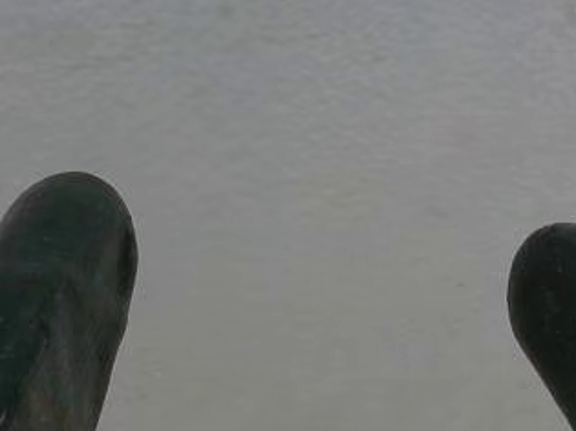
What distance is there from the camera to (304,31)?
0.847 ft

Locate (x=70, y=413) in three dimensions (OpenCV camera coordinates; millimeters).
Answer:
(-22, 20, 76)

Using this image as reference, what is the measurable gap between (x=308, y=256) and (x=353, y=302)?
0.140 feet

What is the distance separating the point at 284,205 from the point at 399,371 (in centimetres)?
14.1

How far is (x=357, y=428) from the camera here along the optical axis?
0.406 metres

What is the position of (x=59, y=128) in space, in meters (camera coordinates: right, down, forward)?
(-0.074, -0.028, 0.241)

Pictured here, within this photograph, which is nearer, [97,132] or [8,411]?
[8,411]

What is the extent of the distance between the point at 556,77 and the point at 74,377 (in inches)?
11.50

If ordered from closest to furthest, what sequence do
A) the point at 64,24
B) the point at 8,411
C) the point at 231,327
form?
the point at 8,411, the point at 64,24, the point at 231,327

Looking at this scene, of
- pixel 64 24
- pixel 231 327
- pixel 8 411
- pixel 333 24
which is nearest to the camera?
pixel 8 411

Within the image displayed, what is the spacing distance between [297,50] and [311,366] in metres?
0.163

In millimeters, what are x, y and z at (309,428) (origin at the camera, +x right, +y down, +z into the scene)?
(11, 109, 389)

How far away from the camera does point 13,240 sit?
3.20 inches

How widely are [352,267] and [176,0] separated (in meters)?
0.149

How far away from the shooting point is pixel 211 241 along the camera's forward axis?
29.2 cm

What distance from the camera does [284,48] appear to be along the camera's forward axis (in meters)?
0.259

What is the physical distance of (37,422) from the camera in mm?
66

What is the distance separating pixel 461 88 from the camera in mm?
303

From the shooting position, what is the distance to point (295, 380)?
0.362 metres

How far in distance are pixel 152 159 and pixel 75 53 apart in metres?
0.047

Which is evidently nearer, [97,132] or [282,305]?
[97,132]

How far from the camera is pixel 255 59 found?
256mm

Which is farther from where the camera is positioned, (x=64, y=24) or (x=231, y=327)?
(x=231, y=327)
